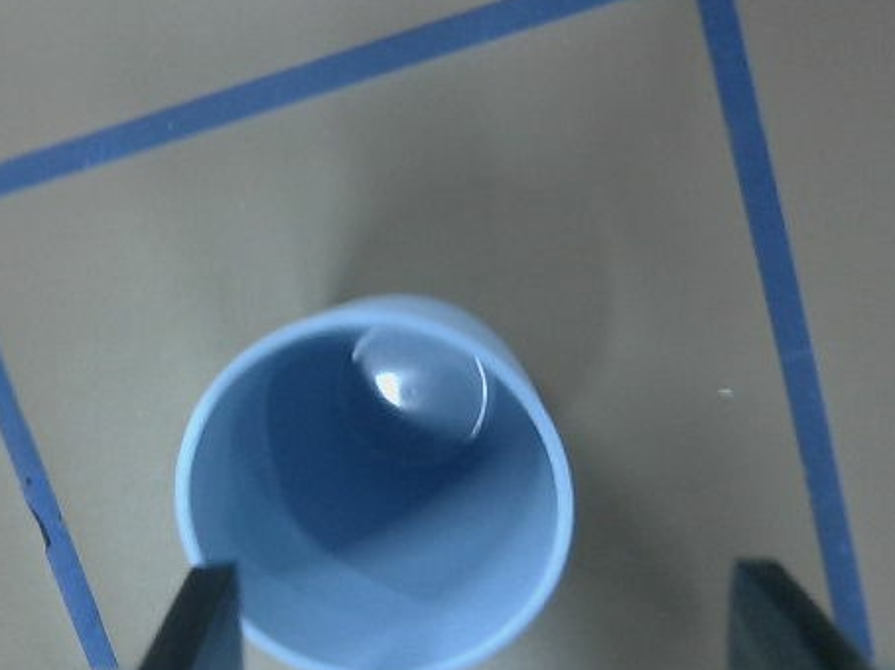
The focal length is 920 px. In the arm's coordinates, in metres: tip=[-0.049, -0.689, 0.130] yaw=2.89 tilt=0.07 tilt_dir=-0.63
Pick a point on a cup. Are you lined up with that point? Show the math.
Cup: pixel (373, 464)
Where the gripper would land: (492, 426)
Error right in the image: about -0.036 m
Error up in the image: about -0.012 m
Image right, in the arm's axes = (cos(yaw), sin(yaw)) = (cos(2.89), sin(2.89)) = (-0.969, 0.249)
Image up, in the arm's axes = (-sin(yaw), cos(yaw)) = (-0.249, -0.969)
Move = error right * image right + error up * image up = -0.036 * (-0.969, 0.249) + (-0.012) * (-0.249, -0.969) = (0.038, 0.003) m
Goal = tip + move = (-0.049, -0.689) + (0.038, 0.003) = (-0.011, -0.686) m
Length of the move = sqrt(0.038^2 + 0.003^2) = 0.038 m
Lined up (within 0.02 m)? 0.038 >= 0.02, so no
